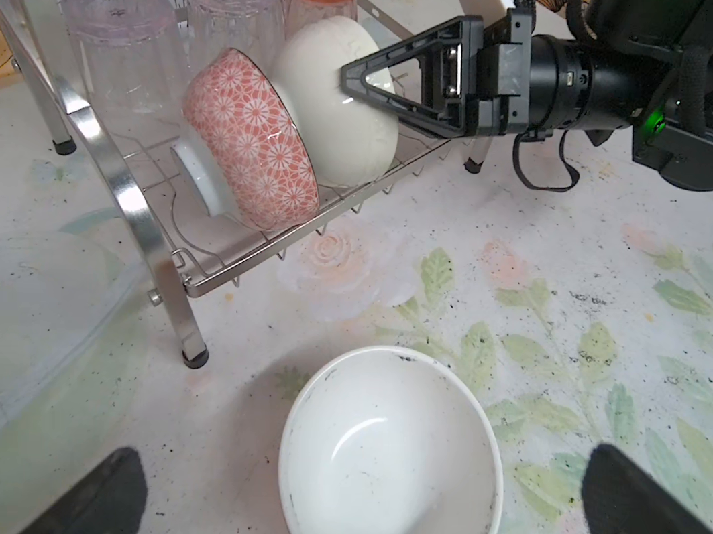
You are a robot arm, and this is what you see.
Question: Would the NumPy slice img[:, img.shape[1] // 2:] include the pink patterned bowl seen at (233,105)?
Answer: No.

Question: Which way should the camera pan to push the pink patterned bowl seen at (233,105) further from the centre of the view, right or left?
Answer: Right.

